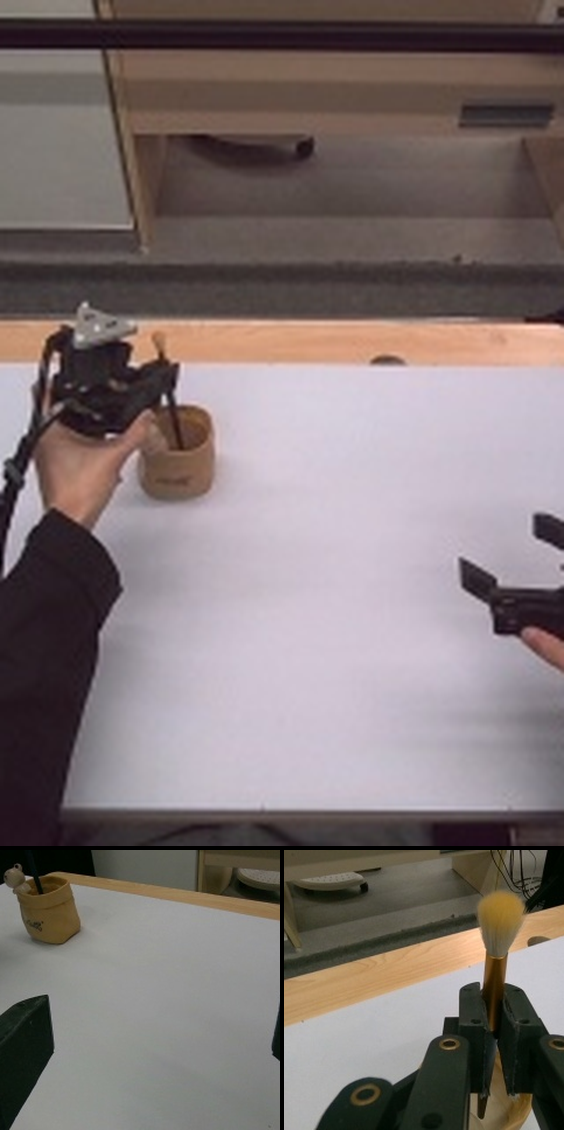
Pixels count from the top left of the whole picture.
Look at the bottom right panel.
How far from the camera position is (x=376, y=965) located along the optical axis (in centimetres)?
37.0

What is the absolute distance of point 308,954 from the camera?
1370 mm

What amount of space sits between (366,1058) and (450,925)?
52.12 inches

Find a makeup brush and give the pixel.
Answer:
(499, 938)

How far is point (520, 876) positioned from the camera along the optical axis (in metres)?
1.68

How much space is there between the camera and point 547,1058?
0.06 meters

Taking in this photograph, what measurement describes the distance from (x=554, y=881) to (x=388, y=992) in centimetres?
127.6

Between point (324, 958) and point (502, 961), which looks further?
point (324, 958)

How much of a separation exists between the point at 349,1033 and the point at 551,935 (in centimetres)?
34.4

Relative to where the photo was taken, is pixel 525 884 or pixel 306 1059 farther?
pixel 525 884

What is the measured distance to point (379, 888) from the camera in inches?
70.34

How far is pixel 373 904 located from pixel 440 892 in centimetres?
45.6

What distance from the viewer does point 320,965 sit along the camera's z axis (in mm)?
1315

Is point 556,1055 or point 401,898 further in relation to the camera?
point 401,898

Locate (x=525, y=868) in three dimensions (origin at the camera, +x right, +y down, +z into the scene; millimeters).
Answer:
(692, -842, 1652)

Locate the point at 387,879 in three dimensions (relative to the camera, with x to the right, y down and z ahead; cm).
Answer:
(-25.7, -79.5, 188.2)

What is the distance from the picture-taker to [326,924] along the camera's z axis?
60.21 inches

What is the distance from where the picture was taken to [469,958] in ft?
1.22
